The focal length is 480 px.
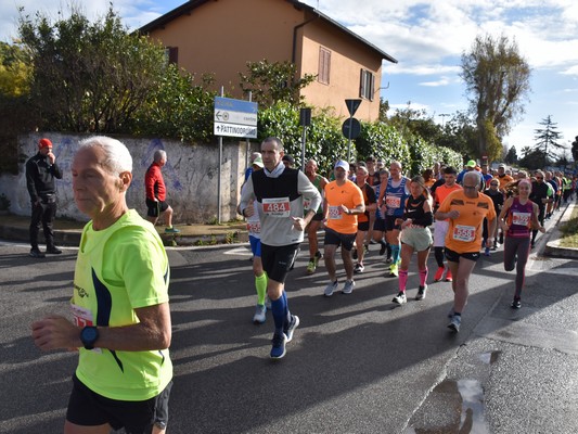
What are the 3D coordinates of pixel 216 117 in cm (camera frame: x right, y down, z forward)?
(-175, -239, 1159)

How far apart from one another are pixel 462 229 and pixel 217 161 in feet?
25.9

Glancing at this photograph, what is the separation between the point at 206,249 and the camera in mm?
9953

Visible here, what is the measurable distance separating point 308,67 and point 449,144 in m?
33.0

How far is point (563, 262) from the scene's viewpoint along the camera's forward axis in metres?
10.6

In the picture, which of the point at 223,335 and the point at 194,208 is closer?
the point at 223,335

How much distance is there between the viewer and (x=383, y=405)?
382cm

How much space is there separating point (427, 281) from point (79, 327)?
702cm

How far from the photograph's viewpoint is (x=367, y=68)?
89.8 ft

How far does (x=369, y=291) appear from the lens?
734 cm

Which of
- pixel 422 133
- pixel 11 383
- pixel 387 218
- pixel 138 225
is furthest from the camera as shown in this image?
pixel 422 133

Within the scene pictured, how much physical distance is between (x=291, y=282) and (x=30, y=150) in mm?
8237

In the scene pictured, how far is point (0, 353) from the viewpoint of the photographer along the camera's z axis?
4.47 metres

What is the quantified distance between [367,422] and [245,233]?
7.92 meters

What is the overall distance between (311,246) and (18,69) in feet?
33.8

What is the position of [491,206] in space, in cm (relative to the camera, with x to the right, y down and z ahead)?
(252, -13, 591)

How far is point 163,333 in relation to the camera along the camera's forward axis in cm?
181

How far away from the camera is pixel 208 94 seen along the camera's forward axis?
13450 millimetres

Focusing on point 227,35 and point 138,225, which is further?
point 227,35

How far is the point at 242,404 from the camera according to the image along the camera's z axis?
12.2ft

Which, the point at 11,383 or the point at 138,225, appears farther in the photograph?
the point at 11,383

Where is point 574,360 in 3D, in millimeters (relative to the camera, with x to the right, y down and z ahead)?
(2966, 1494, 4921)

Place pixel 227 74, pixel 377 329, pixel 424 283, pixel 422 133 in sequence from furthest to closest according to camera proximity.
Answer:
1. pixel 422 133
2. pixel 227 74
3. pixel 424 283
4. pixel 377 329
